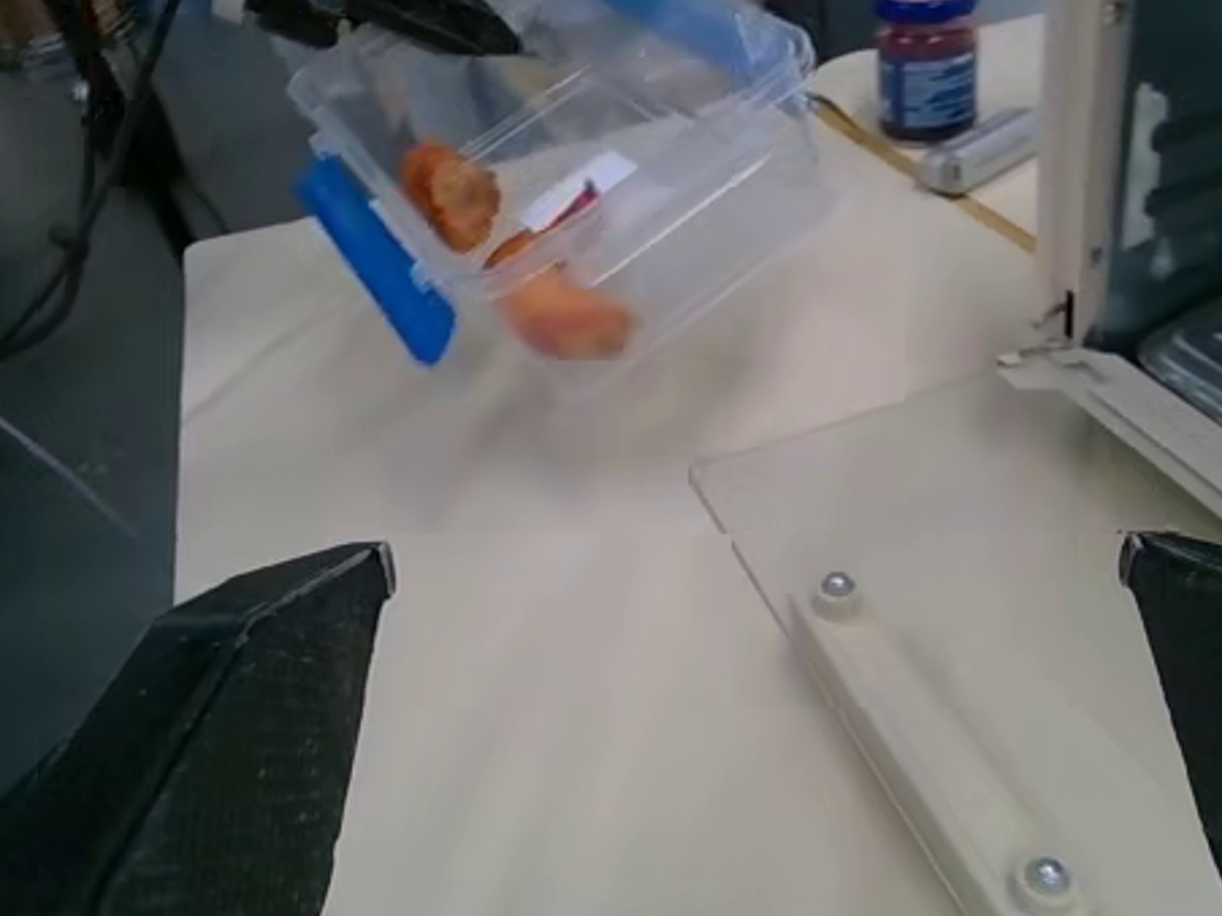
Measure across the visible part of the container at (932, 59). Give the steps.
Actual span ≈ 5.4 cm
Edge pixels: (879, 59), (976, 59)
Span in the image = 976 - 879 = 97 px
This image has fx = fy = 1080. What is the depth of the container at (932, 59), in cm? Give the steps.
Depth = focal length × actual span / span in the image = 1080 × 5.4 / 97 = 60.1 cm
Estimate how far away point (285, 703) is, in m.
0.08
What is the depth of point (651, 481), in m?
0.41
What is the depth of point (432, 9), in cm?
42.8
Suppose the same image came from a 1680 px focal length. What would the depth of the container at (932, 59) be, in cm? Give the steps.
Depth = focal length × actual span / span in the image = 1680 × 5.4 / 97 = 93.5 cm
